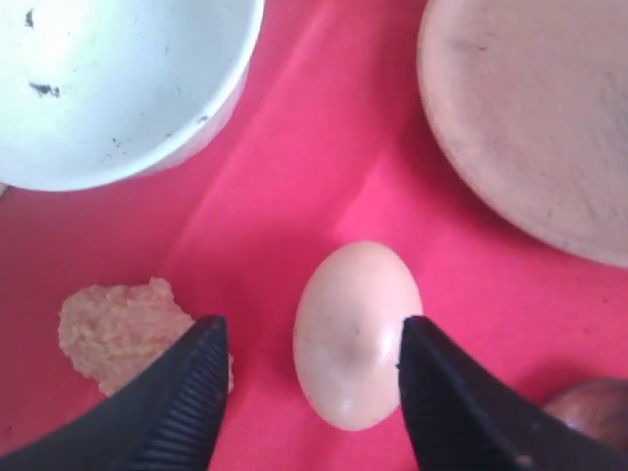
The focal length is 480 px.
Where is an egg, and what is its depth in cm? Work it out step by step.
Location: (356, 334)
Edges: (331, 424), (377, 242)
Size in the image = sqrt((377 - 331)**2 + (424 - 242)**2) = 188 px
Actual size ~ 5.8 cm
Depth = focal length * actual size / size in the image = 480 * 5.8 / 188 = 14.8 cm
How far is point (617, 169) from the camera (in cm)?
17.1
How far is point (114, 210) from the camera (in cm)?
20.3
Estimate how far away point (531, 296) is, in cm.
17.1
